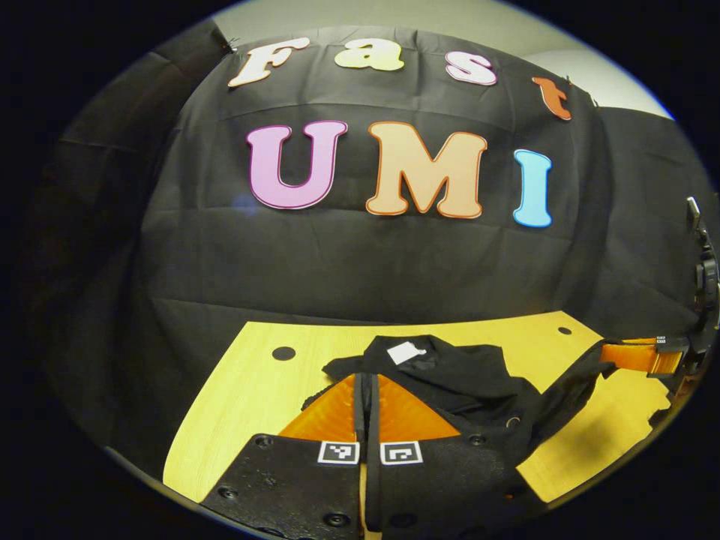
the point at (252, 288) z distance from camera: 64.3 centimeters.
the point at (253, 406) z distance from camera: 28.4 centimeters.
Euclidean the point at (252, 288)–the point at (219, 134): 58.0 centimeters.
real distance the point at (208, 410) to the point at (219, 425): 3.8 centimeters.
